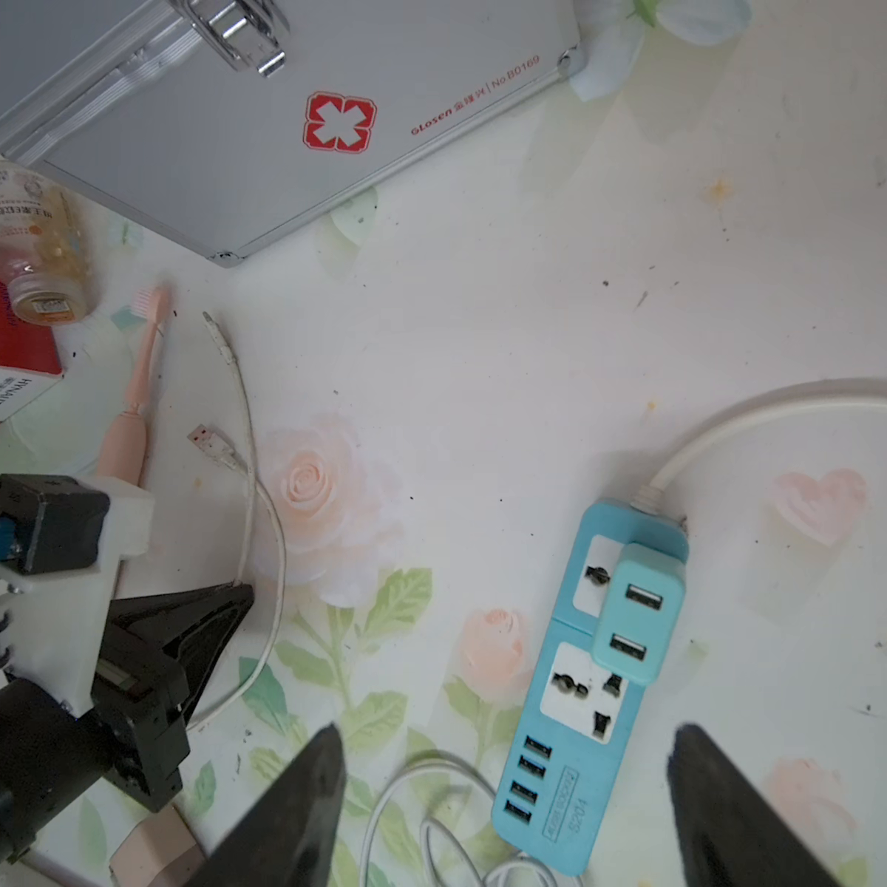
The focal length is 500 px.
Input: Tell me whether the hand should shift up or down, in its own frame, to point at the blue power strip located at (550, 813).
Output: down
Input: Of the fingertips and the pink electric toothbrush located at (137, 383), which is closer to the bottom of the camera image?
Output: the fingertips
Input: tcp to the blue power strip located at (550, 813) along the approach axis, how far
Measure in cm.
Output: 7.8
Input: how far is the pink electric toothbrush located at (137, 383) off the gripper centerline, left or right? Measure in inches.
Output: 10.1 left
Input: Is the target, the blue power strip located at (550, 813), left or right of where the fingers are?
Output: right
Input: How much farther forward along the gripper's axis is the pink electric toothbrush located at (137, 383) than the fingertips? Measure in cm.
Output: 26.2
